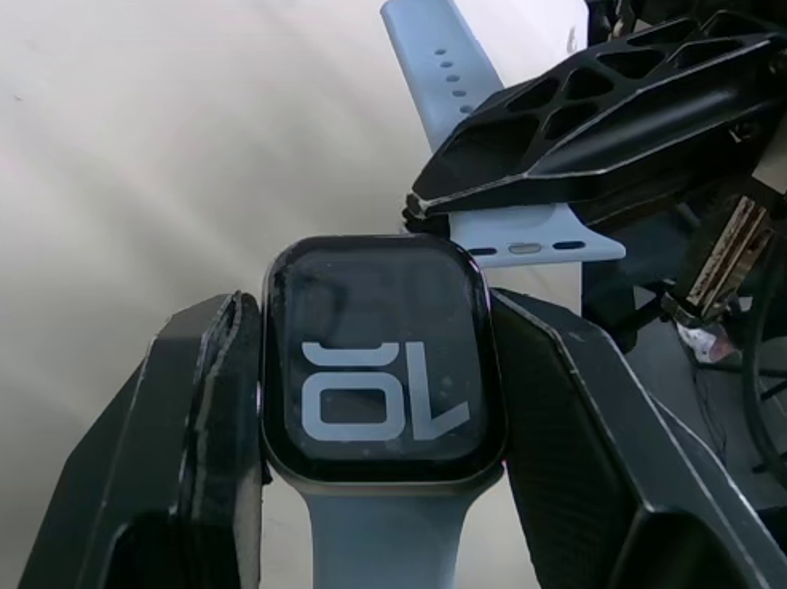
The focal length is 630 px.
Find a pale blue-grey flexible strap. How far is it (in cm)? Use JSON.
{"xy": [385, 549], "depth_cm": 8.5}
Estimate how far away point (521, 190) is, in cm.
10.3
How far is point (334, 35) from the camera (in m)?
0.251
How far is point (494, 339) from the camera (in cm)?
9.0
